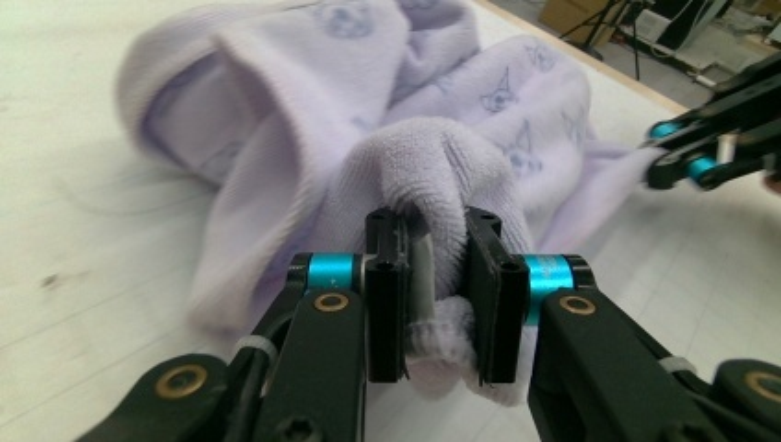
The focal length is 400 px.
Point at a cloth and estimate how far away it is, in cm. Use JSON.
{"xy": [299, 135], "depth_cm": 10.3}
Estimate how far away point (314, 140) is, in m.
0.105
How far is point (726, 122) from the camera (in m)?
0.237
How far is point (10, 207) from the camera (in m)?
0.156
